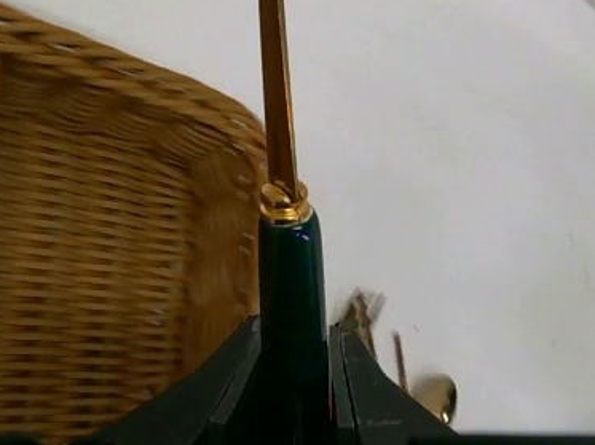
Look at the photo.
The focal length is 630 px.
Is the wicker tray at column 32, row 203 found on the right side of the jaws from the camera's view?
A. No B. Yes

A

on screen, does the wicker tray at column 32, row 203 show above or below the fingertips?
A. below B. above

B

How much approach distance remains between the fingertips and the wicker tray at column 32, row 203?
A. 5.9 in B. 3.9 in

B

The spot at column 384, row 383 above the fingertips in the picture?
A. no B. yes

A

